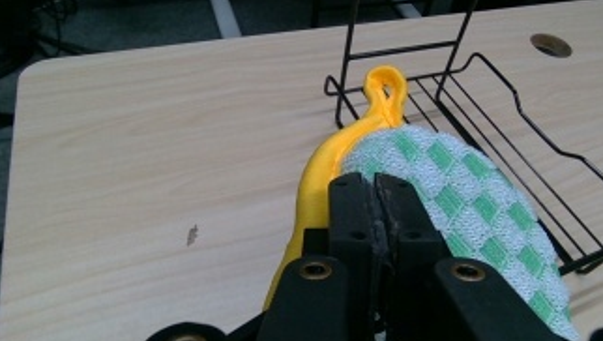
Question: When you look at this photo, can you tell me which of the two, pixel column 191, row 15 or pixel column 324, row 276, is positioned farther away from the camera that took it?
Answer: Pixel column 191, row 15 is deeper.

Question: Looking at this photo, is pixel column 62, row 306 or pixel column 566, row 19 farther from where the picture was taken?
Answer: I think pixel column 566, row 19.

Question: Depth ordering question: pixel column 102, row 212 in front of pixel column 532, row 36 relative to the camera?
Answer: yes

